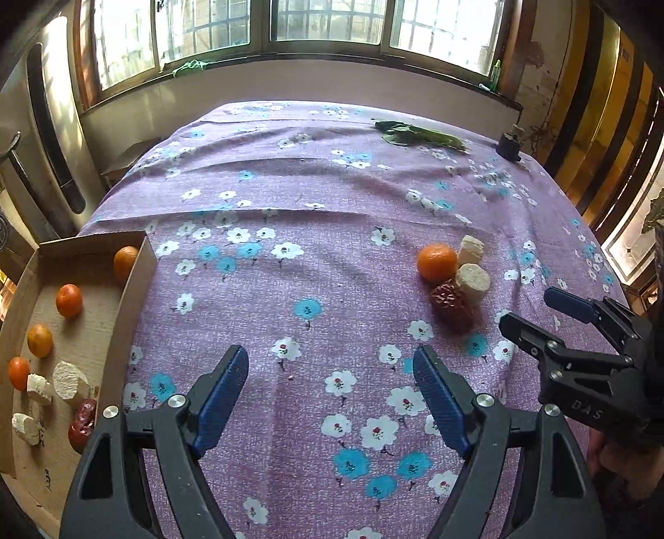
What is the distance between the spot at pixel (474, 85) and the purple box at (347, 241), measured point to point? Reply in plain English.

I don't see a purple box.

